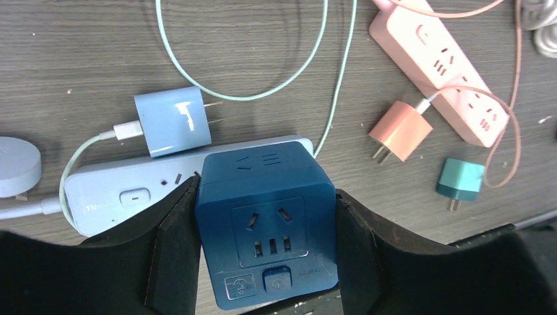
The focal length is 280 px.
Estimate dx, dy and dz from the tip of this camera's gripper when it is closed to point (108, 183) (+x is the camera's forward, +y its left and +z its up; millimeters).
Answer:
(32, 107, 2)

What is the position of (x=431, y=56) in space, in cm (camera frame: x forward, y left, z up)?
(25.6, -14.0, 9.3)

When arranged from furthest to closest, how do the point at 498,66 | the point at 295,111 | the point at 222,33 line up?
the point at 498,66
the point at 295,111
the point at 222,33

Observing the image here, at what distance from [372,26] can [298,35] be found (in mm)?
71

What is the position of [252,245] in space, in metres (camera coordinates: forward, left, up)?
(0.117, 0.011, -0.036)

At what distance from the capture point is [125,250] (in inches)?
2.39

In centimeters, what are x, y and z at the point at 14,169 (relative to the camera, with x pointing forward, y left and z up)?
(16.4, 15.4, -0.7)

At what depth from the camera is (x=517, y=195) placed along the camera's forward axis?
412mm

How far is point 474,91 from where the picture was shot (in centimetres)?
28.8

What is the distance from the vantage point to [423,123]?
0.263m

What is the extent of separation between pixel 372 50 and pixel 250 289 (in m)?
0.234

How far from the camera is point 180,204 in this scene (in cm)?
11.0

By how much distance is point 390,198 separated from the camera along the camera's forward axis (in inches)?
12.43

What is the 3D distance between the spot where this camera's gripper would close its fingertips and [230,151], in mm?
33

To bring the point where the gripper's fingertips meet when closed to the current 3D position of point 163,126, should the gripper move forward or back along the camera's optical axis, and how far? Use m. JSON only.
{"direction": "forward", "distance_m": 0.036}

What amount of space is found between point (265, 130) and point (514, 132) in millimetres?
351

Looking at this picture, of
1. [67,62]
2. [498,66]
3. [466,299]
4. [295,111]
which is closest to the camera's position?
[466,299]

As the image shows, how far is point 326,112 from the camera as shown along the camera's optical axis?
0.260 meters

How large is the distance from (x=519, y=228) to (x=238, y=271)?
502 millimetres

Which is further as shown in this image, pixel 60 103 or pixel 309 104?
pixel 309 104

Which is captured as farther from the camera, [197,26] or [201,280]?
[201,280]

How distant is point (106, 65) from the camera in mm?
190

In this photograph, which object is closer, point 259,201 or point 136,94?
point 259,201

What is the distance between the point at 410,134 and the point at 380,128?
27mm

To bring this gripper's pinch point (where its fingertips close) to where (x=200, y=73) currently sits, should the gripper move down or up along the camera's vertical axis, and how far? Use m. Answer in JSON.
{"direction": "up", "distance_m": 0.082}

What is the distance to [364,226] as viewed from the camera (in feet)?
0.297

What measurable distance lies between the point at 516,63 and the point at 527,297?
16.60 inches
